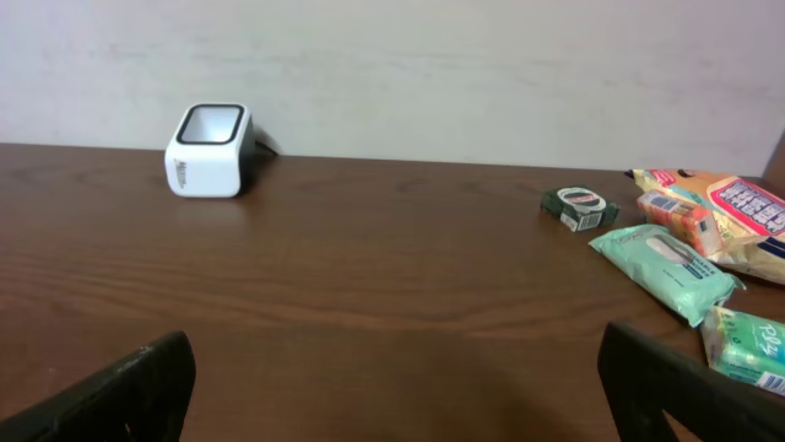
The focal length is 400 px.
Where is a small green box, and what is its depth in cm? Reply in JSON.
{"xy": [573, 203], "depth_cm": 46.5}
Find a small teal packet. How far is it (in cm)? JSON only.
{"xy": [653, 257], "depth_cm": 37.5}
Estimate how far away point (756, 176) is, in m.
0.62
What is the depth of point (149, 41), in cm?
54.6
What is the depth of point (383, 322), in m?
0.33
